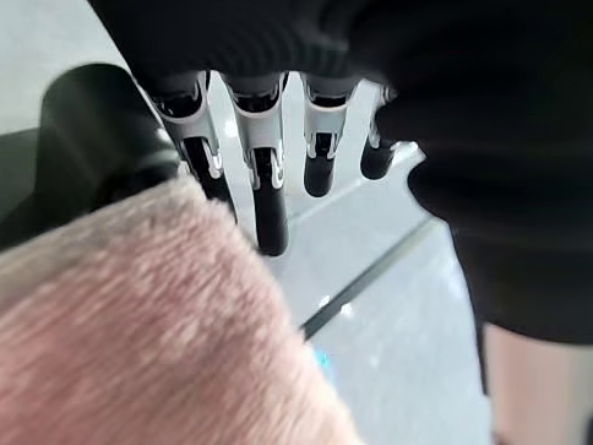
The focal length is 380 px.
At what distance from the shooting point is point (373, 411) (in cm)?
20.3

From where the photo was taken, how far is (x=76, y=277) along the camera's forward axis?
0.082 m

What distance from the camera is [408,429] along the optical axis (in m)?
0.214

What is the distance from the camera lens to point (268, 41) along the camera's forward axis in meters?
0.078

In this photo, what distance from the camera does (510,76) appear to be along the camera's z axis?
0.050 metres

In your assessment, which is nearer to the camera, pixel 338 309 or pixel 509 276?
pixel 509 276

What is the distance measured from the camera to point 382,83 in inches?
2.63

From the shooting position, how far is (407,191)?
0.969 ft

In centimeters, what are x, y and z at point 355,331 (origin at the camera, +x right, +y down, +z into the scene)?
(3.4, 6.3, 21.7)

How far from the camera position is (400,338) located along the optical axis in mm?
236

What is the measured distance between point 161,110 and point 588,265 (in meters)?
0.105

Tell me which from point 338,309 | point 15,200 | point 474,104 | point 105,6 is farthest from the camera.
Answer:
point 338,309

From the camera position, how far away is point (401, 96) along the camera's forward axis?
0.062m

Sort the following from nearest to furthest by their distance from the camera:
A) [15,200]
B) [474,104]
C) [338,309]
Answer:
[474,104]
[15,200]
[338,309]

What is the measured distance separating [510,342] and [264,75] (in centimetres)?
7.7

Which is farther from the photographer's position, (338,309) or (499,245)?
(338,309)

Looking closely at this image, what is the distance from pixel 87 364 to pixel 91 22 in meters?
0.172

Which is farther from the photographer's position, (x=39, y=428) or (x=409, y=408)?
(x=409, y=408)

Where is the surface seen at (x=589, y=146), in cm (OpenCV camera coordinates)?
(3.7, -0.9, 4.9)

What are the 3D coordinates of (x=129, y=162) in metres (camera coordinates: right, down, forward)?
(-0.038, -0.013, 0.088)

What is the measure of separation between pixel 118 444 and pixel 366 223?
19.1 centimetres

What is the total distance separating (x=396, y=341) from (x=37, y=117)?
21.5 centimetres

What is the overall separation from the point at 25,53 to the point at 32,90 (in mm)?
17
